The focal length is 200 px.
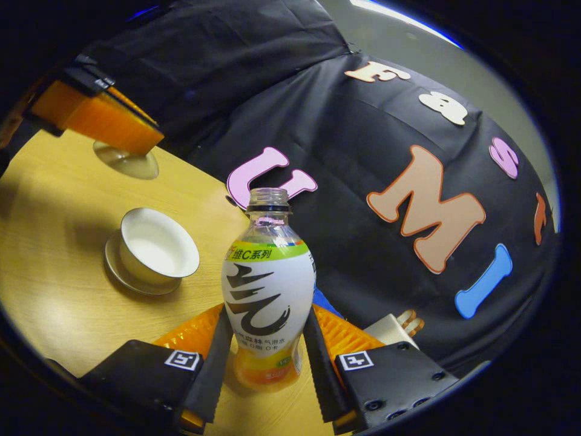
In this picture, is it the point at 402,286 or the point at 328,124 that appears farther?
the point at 328,124

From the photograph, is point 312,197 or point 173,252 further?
point 312,197

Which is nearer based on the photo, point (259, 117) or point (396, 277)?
point (396, 277)

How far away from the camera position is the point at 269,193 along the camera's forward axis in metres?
0.114

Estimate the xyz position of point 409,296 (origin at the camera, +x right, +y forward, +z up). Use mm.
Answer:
(388, 483, -275)

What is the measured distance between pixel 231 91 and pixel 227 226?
2.961 ft

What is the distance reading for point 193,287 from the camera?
23.1 centimetres

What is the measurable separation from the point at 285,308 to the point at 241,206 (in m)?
0.671

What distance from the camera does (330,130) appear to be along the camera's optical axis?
0.754 m

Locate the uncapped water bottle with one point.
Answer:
[269,284]

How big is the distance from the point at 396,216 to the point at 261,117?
0.841 m

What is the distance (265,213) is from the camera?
4.41 inches

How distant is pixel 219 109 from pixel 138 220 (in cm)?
106.6

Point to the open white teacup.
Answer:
[158,246]

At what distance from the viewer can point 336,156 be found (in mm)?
713

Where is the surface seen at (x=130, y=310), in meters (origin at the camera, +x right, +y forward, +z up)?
(-0.152, 0.117, -0.102)

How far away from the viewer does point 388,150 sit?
0.619 meters

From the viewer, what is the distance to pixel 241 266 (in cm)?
9.4

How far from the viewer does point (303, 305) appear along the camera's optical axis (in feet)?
0.335
